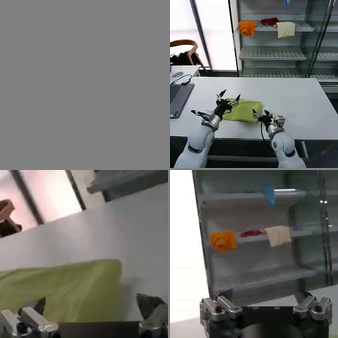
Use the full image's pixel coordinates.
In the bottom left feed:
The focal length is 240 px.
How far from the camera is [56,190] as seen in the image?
184.9 cm

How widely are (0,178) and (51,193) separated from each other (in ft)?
1.51

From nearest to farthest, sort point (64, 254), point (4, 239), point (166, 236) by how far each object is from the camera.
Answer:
point (166, 236) < point (64, 254) < point (4, 239)

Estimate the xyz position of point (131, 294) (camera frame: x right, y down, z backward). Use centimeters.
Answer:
(5.4, 4.6, -26.9)

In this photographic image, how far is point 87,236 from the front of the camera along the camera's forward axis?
0.47 m

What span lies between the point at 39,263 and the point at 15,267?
7.0 cm

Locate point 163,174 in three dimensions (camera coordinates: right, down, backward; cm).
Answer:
(45.6, -45.9, -134.6)

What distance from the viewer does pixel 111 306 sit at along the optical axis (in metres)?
0.26

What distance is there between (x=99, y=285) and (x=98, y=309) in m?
0.03

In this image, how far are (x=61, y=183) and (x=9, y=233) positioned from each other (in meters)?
0.55

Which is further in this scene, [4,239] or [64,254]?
[4,239]

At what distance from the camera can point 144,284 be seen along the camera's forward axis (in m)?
0.28

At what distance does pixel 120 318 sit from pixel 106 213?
1.081 ft

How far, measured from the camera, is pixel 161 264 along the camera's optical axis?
29.4 centimetres

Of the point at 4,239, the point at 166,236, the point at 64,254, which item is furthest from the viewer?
the point at 4,239

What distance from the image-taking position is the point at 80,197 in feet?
3.54

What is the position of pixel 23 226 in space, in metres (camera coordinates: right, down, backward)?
(-0.545, -0.246, -2.154)

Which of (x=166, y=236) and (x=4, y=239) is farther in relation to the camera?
(x=4, y=239)

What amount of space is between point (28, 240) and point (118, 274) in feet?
1.22

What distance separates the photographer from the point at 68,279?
32.9cm

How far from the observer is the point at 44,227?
64.7 centimetres

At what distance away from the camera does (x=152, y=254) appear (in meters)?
0.32
